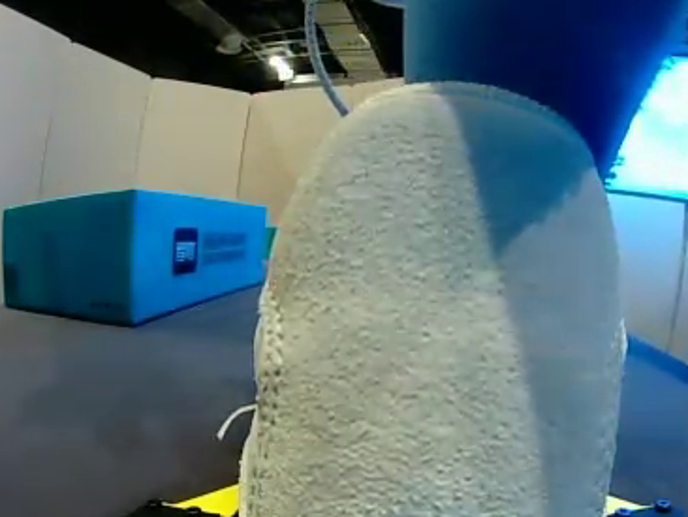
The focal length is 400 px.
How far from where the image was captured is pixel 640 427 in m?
0.194

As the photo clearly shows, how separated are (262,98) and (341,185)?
3.109 m

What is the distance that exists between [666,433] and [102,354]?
1.436ft

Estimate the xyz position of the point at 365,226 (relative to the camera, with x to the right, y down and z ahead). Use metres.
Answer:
(0.003, -0.004, 0.055)

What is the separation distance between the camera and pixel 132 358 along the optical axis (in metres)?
0.286

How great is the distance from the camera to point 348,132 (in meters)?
0.059

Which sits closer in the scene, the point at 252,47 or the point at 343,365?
the point at 343,365

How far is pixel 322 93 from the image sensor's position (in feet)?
8.635

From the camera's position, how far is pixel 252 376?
0.271m

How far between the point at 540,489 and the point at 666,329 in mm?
2323

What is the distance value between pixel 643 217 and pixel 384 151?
2.262 meters

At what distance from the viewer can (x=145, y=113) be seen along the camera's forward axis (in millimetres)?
2252

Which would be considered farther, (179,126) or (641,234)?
(179,126)

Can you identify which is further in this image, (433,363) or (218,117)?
(218,117)

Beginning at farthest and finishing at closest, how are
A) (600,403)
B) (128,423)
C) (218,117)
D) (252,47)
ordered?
(252,47) > (218,117) > (128,423) > (600,403)

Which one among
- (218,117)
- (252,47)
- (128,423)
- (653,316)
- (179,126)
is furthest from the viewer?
(252,47)

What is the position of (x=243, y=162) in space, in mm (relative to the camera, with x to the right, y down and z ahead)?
(-772, -742, 2912)

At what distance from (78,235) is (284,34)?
575.7 centimetres

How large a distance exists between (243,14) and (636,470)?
19.305 feet

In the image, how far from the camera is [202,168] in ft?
8.699

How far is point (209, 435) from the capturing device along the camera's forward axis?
7.18 inches

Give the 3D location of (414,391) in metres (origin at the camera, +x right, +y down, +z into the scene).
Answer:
(0.009, 0.017, 0.049)

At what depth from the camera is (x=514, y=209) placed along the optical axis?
5.2cm
